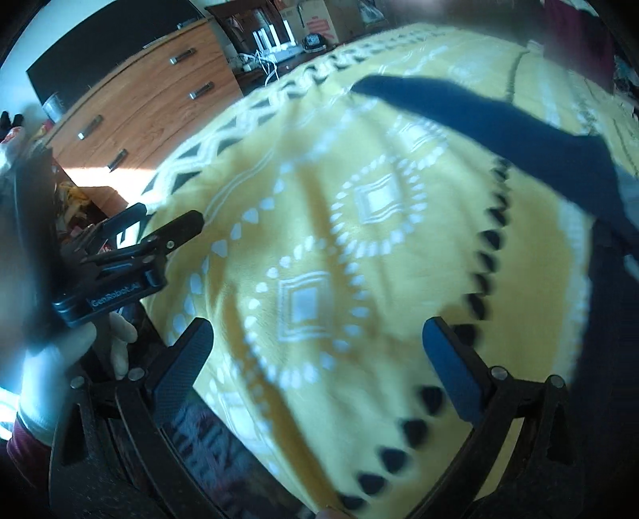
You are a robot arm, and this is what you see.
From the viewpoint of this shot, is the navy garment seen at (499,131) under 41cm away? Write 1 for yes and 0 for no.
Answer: 1
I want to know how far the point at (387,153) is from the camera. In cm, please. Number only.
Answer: 19.6
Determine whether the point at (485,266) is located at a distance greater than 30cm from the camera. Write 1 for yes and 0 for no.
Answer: 0
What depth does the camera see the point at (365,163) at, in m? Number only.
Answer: 0.194
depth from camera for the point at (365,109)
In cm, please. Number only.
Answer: 24.5
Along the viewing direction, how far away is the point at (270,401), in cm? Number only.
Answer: 11.5
